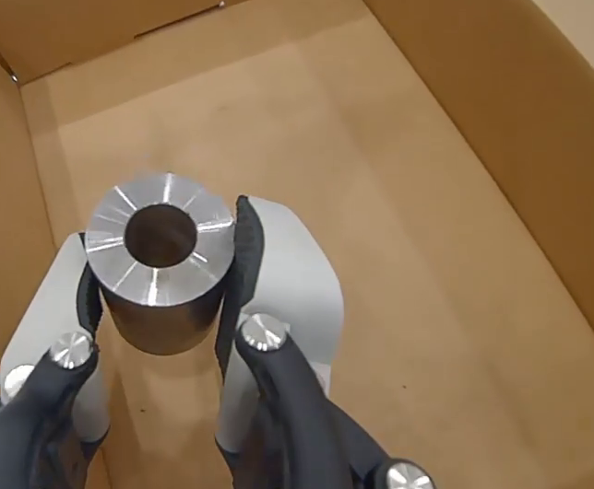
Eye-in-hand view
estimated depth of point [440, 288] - 203 mm
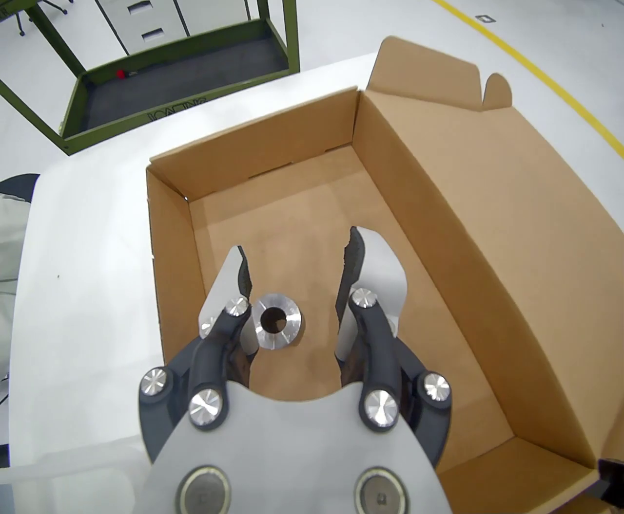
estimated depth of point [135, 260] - 251 mm
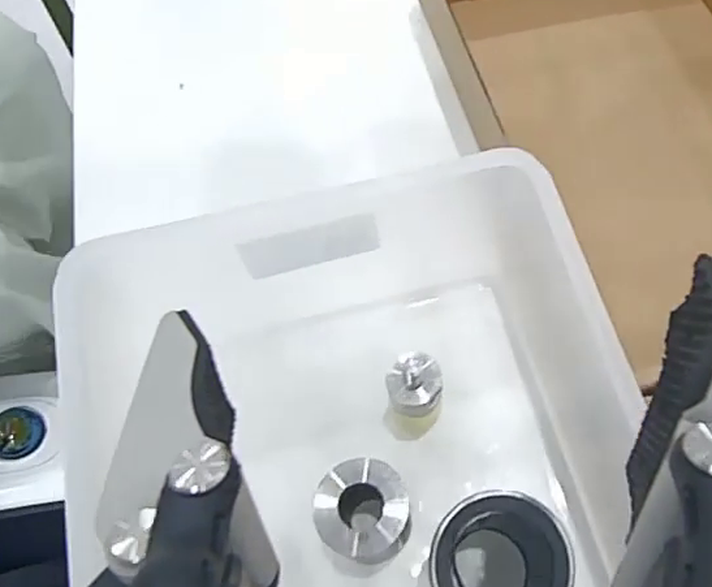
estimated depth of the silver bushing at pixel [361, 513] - 258 mm
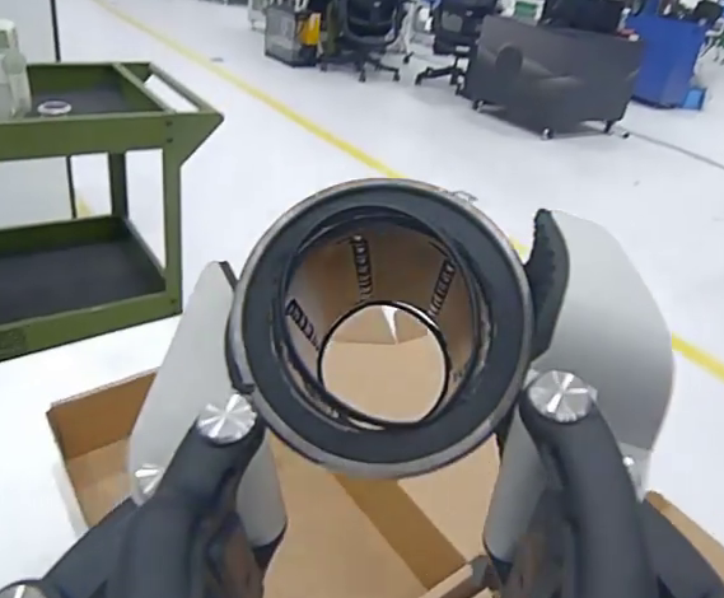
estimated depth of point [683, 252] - 2462 mm
